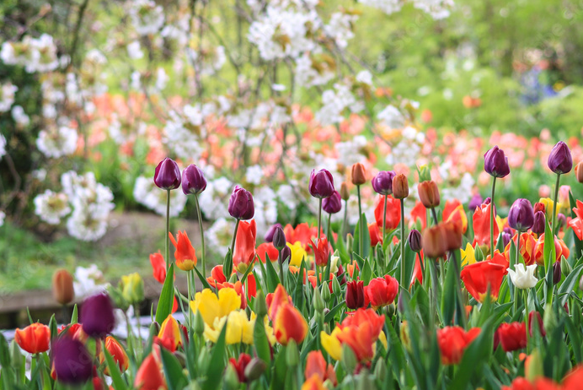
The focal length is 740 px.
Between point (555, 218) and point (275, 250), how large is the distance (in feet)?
2.11

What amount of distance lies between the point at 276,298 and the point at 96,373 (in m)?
0.29

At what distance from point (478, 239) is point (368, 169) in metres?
1.87

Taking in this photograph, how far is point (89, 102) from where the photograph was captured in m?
4.77

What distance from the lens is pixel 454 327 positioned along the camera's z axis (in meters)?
1.01

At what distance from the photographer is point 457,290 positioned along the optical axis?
1.13 m

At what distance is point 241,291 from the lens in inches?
55.5

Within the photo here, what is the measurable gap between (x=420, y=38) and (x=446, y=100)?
6.31 feet

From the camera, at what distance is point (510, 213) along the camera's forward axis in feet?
4.97

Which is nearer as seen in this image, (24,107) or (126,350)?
(126,350)

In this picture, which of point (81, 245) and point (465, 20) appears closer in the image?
point (81, 245)

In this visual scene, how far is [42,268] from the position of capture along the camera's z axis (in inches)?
212

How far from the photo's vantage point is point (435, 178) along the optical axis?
2960mm

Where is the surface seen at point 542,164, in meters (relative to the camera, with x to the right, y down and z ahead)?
(2.11, -0.26, 6.08)

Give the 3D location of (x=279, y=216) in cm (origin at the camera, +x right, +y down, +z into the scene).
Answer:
(-8, 14, 493)

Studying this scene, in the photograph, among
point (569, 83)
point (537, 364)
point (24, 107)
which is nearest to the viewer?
point (537, 364)

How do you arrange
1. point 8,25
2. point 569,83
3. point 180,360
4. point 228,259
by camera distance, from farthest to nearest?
point 569,83, point 8,25, point 228,259, point 180,360

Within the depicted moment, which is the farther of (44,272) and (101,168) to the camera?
(101,168)

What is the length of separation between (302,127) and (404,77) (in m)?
2.28

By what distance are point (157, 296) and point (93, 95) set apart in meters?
1.53

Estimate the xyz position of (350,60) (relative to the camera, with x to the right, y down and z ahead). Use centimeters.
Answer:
(25, -58, 317)

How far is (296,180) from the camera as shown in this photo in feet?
10.5

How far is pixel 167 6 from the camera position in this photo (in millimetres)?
4929
